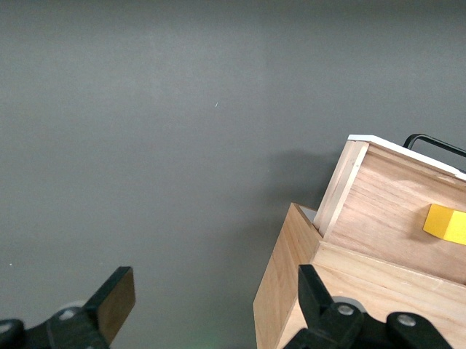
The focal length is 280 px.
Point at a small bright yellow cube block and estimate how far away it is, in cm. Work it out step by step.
Pixel: (445, 223)
Edges: (443, 239), (452, 209)
Apparent span = sqrt((452 - 443)^2 + (239 - 209)^2) = 31 px
Physical span ≈ 4.7 cm
Depth = focal length * physical span / apparent span = 280 * 4.7 / 31 = 42.5 cm
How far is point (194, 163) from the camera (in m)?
0.585
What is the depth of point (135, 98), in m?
0.558
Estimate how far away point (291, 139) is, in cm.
57.3
